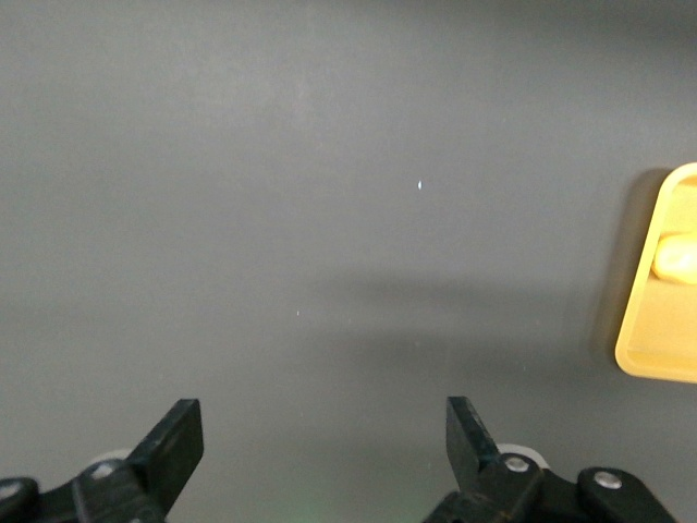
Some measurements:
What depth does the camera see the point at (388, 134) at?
Approx. 493 millimeters.
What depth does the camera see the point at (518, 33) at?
Approx. 469 millimeters.
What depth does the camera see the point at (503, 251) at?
Approx. 524 millimeters.
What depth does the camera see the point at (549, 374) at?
Approx. 560 millimeters.
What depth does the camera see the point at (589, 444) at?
Approx. 583 millimeters.
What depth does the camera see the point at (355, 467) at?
Approx. 593 millimeters.
